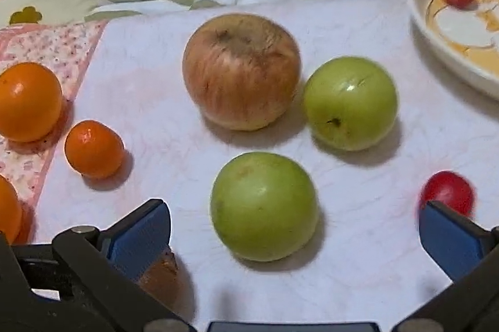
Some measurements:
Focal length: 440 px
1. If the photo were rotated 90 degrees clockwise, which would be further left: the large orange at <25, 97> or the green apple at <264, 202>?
the green apple
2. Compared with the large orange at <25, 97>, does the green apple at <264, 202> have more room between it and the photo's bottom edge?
no
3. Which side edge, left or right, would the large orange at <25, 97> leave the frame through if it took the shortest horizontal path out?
left
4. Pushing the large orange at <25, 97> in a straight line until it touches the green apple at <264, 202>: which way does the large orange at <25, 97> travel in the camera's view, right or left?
right
